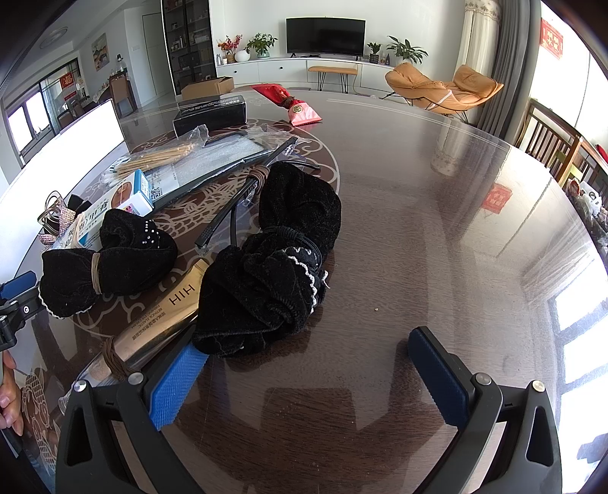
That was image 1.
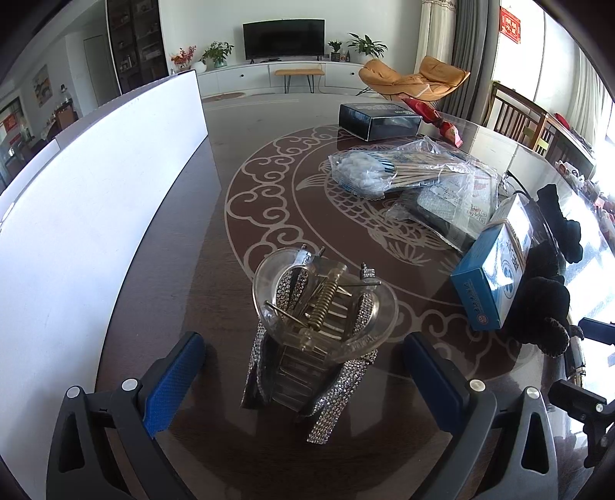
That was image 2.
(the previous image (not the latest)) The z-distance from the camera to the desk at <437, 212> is eighteen centimetres.
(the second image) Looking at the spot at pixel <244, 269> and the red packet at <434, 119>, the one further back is the red packet at <434, 119>.
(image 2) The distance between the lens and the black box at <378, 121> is twenty-three centimetres.
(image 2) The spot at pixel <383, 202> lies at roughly eighteen centimetres from the camera.
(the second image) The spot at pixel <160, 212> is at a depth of eighteen centimetres.
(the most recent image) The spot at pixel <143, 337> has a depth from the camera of twelve centimetres.
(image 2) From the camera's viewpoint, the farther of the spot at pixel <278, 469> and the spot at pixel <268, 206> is the spot at pixel <268, 206>.
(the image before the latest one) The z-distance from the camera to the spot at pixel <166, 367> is seven centimetres.
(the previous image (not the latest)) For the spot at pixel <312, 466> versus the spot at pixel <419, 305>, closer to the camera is the spot at pixel <312, 466>.
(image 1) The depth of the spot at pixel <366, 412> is nine centimetres.
